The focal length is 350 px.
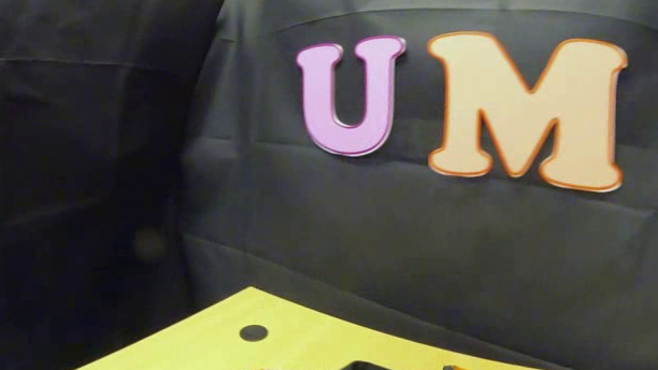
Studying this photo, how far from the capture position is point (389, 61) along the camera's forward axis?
0.684 m

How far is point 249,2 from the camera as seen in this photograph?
945 mm

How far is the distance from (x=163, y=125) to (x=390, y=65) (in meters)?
0.787

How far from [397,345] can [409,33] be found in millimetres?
679

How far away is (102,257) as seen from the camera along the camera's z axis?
3.083 feet

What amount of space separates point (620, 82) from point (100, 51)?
1.198m

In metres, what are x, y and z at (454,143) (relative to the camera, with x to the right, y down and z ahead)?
(0.225, -0.093, 0.620)

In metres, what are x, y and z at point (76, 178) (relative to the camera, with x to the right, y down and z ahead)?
(-0.708, -0.062, 0.818)

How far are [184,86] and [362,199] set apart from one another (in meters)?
0.829

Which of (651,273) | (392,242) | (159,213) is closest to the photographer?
(651,273)

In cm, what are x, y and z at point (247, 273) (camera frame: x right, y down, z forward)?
(-22.3, 26.4, 91.8)

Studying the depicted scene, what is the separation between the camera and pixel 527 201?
54.1cm

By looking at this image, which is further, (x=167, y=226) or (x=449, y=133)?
(x=167, y=226)

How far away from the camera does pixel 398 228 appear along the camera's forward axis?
68.5 centimetres

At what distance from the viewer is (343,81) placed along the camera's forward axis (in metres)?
0.745

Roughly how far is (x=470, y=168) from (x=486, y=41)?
0.280 meters

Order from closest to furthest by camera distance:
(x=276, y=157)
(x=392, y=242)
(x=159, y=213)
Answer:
(x=392, y=242), (x=276, y=157), (x=159, y=213)

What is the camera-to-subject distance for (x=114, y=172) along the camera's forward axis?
37.26 inches

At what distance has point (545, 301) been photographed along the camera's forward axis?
512 millimetres

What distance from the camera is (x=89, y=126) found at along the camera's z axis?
828 millimetres

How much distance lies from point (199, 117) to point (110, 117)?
288 mm

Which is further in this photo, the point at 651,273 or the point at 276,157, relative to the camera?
the point at 276,157
